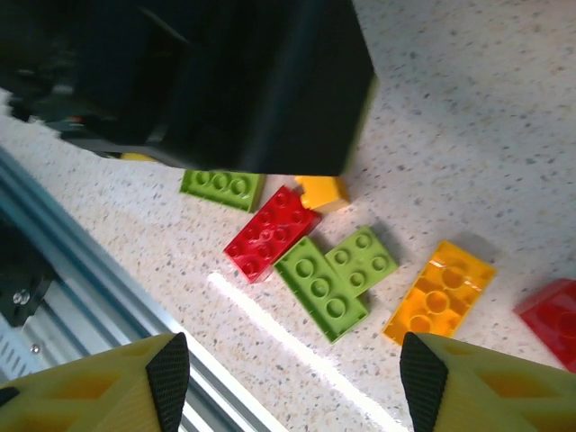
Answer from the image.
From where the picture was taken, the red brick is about 23.3 centimeters away.
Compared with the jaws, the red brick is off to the left.
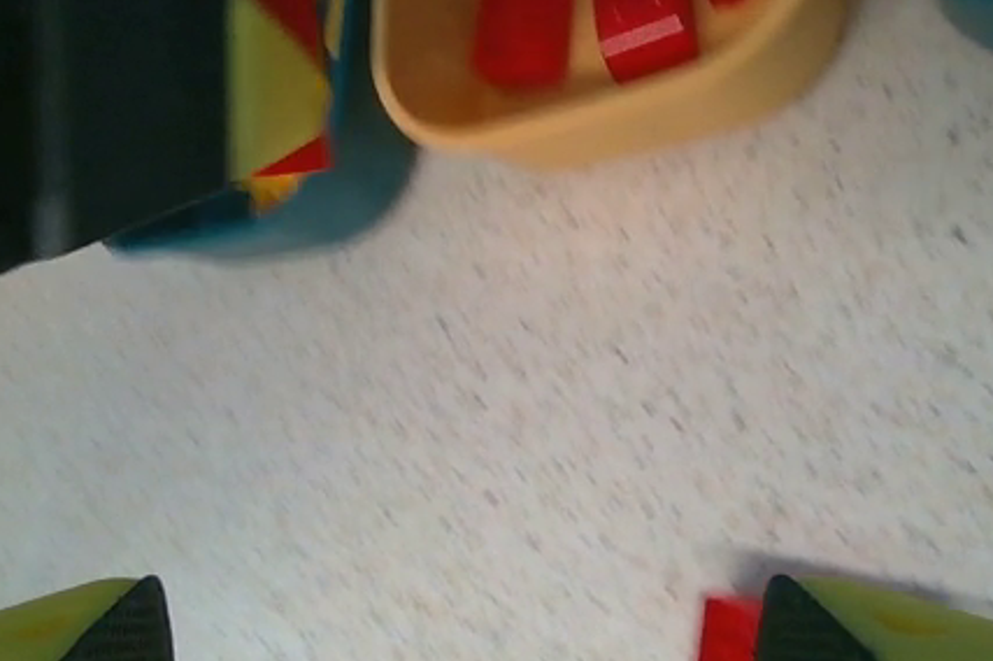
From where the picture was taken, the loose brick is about 26.0 centimeters away.
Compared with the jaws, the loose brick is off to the right.
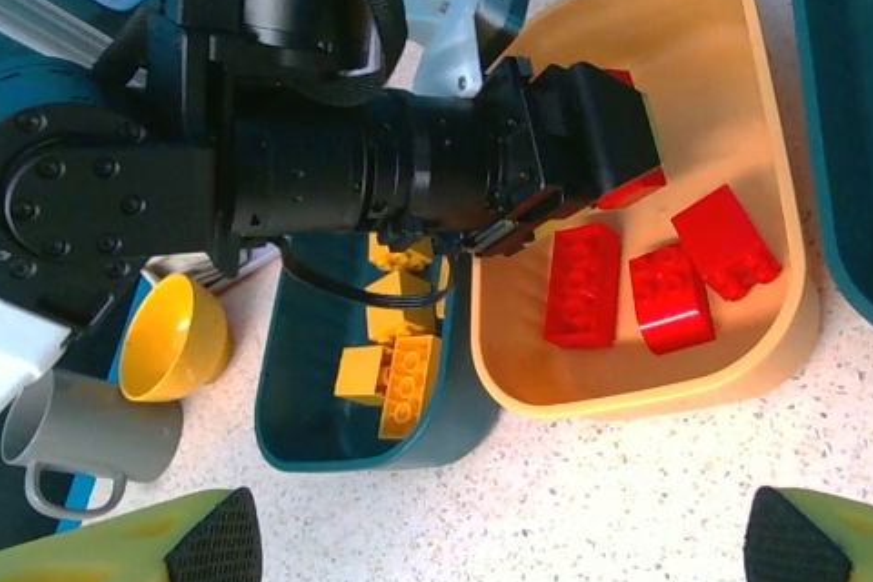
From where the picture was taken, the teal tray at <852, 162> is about 30.5 centimeters away.
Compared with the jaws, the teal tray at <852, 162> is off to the right.
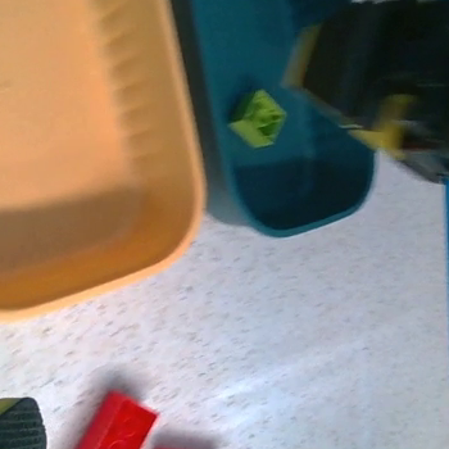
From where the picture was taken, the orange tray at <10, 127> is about 29.3 centimeters away.
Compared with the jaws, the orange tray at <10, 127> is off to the left.
